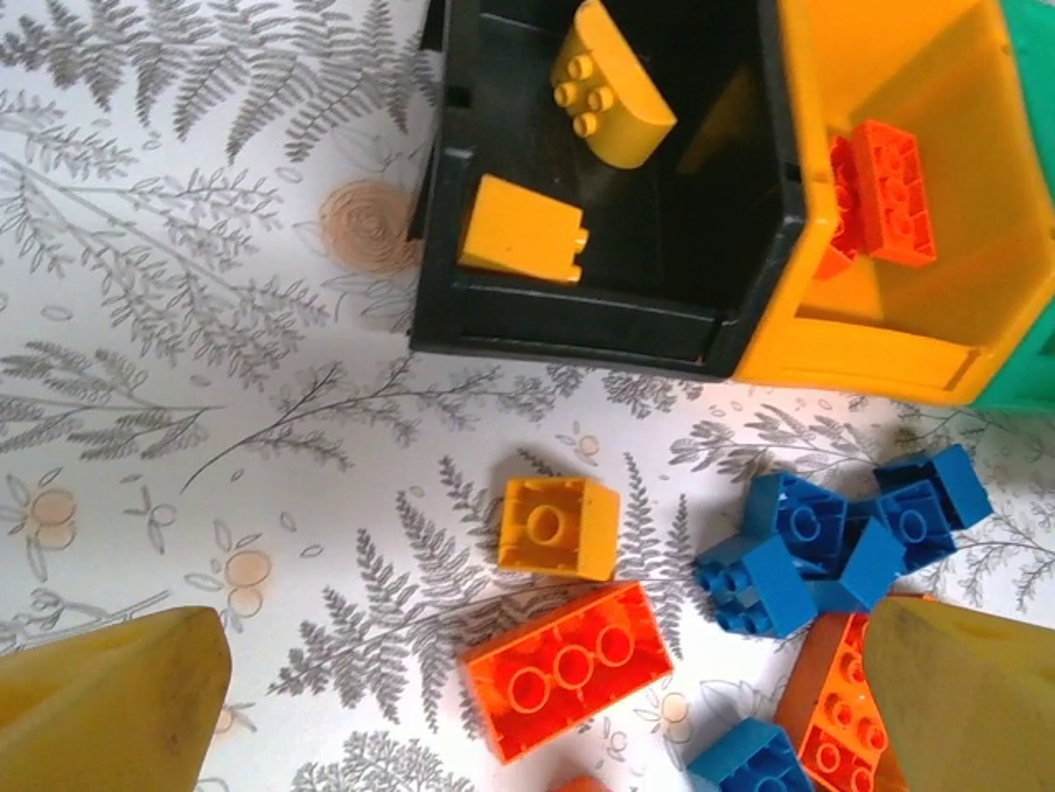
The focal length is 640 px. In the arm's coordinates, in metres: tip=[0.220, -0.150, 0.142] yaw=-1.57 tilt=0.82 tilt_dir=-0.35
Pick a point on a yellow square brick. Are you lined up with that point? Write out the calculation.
Yellow square brick: at (557, 520)
Spot straight below the gripper: (408, 613)
Gap right in the image ≈ 0.046 m
Gap up in the image ≈ 0.030 m
Image right, in the arm's axes = (cos(yaw), sin(yaw)) = (cos(-1.57), sin(-1.57)) = (0.001, -1.000)
Image up, in the arm's axes = (-sin(yaw), cos(yaw)) = (1.000, 0.001)
Move = gap right × image right + gap up × image up = 0.046 × (0.001, -1.000) + 0.030 × (1.000, 0.001) = (0.030, -0.046) m
Goal = tip + move = (0.220, -0.150) + (0.030, -0.046) = (0.250, -0.196) m
Distance to move = √(0.030² + (-0.046)²) = 0.055 m
Lined up (within 0.02 m)? 0.055 ≥ 0.02, so no
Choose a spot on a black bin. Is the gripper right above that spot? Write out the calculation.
Black bin: at (683, 259)
Spot straight below the gripper: (408, 613)
Gap right in the image ≈ 0.100 m
Gap up in the image ≈ 0.135 m
Image right, in the arm's axes = (cos(yaw), sin(yaw)) = (cos(-1.57), sin(-1.57)) = (0.001, -1.000)
Image up, in the arm's axes = (-sin(yaw), cos(yaw)) = (1.000, 0.001)
Move = gap right × image right + gap up × image up = 0.100 × (0.001, -1.000) + 0.135 × (1.000, 0.001) = (0.135, -0.100) m
Goal = tip + move = (0.220, -0.150) + (0.135, -0.100) = (0.355, -0.250) m
Distance to move = √(0.135² + (-0.100)²) = 0.168 m
Lined up (within 0.02 m)? 0.168 ≥ 0.02, so no
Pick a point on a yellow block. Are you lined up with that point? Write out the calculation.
Yellow block: at (602, 86)
Spot straight below the gripper: (408, 613)
Gap right in the image ≈ 0.062 m
Gap up in the image ≈ 0.202 m
Image right, in the arm's axes = (cos(yaw), sin(yaw)) = (cos(-1.57), sin(-1.57)) = (0.001, -1.000)
Image up, in the arm's axes = (-sin(yaw), cos(yaw)) = (1.000, 0.001)
Move = gap right × image right + gap up × image up = 0.062 × (0.001, -1.000) + 0.202 × (1.000, 0.001) = (0.202, -0.062) m
Goal = tip + move = (0.220, -0.150) + (0.202, -0.062) = (0.422, -0.212) m
Distance to move = √(0.202² + (-0.062)²) = 0.211 m
Lined up (within 0.02 m)? 0.211 ≥ 0.02, so no
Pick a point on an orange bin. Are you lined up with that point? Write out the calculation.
Orange bin: at (854, 61)
Spot straight below the gripper: (408, 613)
Gap right in the image ≈ 0.192 m
Gap up in the image ≈ 0.247 m
Image right, in the arm's axes = (cos(yaw), sin(yaw)) = (cos(-1.57), sin(-1.57)) = (0.001, -1.000)
Image up, in the arm's axes = (-sin(yaw), cos(yaw)) = (1.000, 0.001)
Move = gap right × image right + gap up × image up = 0.192 × (0.001, -1.000) + 0.247 × (1.000, 0.001) = (0.247, -0.192) m
Goal = tip + move = (0.220, -0.150) + (0.247, -0.192) = (0.467, -0.342) m
Distance to move = √(0.247² + (-0.192)²) = 0.313 m
Lined up (within 0.02 m)? 0.313 ≥ 0.02, so no
